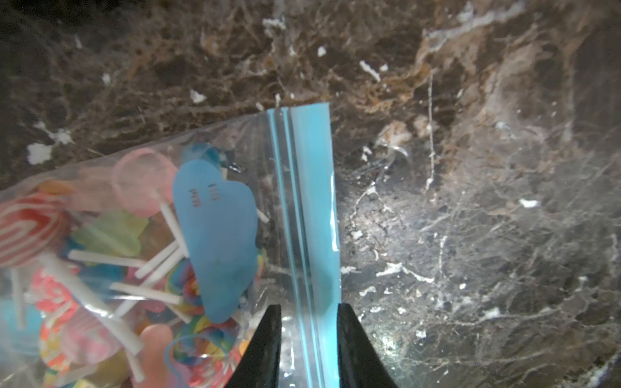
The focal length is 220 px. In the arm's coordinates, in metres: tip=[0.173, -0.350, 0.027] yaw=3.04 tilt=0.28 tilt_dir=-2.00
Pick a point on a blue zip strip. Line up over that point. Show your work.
Blue zip strip: pixel (309, 201)
Where the gripper would land: (305, 295)
Gap right in the picture ≈ 0.001 m
Gap up in the picture ≈ 0.046 m
Picture right, in the arm's axes = (cos(yaw), sin(yaw)) = (cos(3.04), sin(3.04)) = (-0.995, 0.101)
Picture up, in the arm's axes = (-sin(yaw), cos(yaw)) = (-0.101, -0.995)
Move = gap right · picture right + gap up · picture up = 0.001 · (-0.995, 0.101) + 0.046 · (-0.101, -0.995) = (-0.006, -0.046) m
Target = tip + move = (0.173, -0.350) + (-0.006, -0.046) = (0.167, -0.396) m
Length of the move = √((-0.006)² + (-0.046)²) = 0.046 m
Lined up to begin with (within 0.02 m)? 0.046 ≥ 0.02, so no
